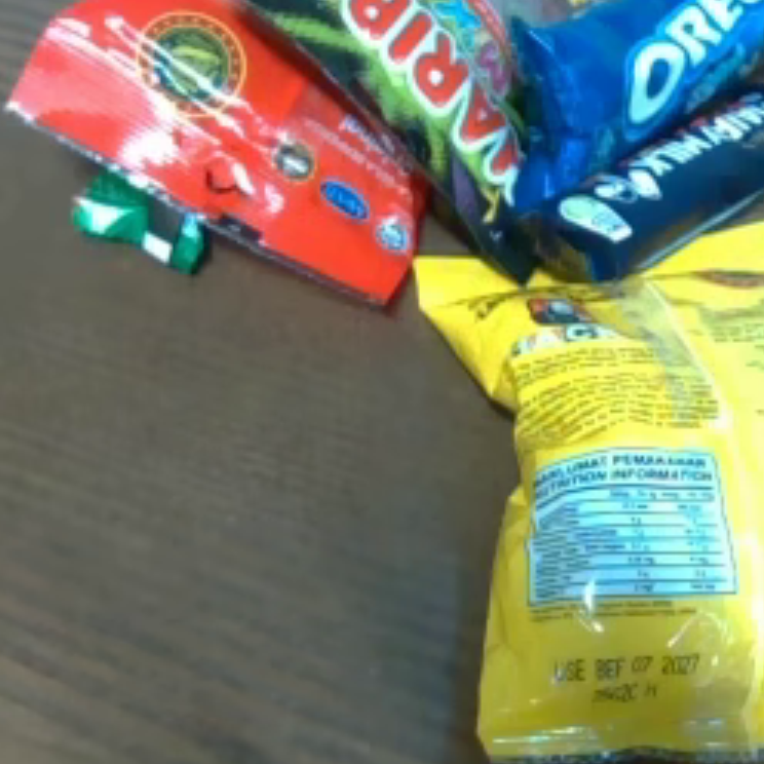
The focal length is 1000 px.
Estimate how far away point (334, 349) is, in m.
0.27
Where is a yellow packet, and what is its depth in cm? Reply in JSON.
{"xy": [728, 620], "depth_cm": 19.2}
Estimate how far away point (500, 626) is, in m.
0.20
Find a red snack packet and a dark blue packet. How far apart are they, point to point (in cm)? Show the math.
Red snack packet: pixel (161, 84), depth: about 26.3 cm
Dark blue packet: pixel (673, 192), depth: about 28.2 cm
Gap in the image plane: about 14.2 cm
Depth gap = 28.2 - 26.3 = 1.9 cm
Distance = sqrt(gap in the image plane^2 + depth gap^2) = sqrt(14.2^2 + 1.9^2) = 14.3 cm
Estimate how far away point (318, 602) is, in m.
0.23
